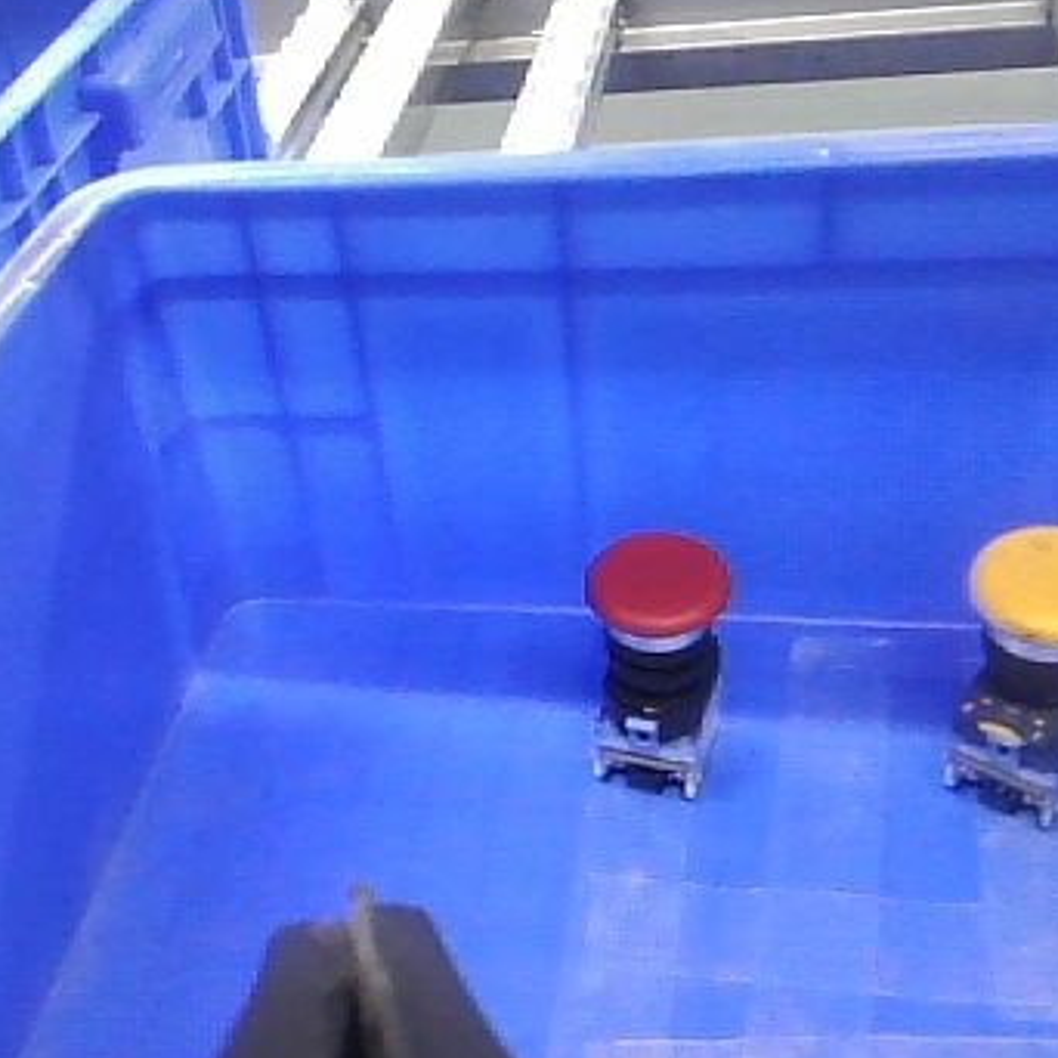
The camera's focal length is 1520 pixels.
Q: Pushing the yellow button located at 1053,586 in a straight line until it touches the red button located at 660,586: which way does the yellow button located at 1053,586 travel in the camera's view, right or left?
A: left
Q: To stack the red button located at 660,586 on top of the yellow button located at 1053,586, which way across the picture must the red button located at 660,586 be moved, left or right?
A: right
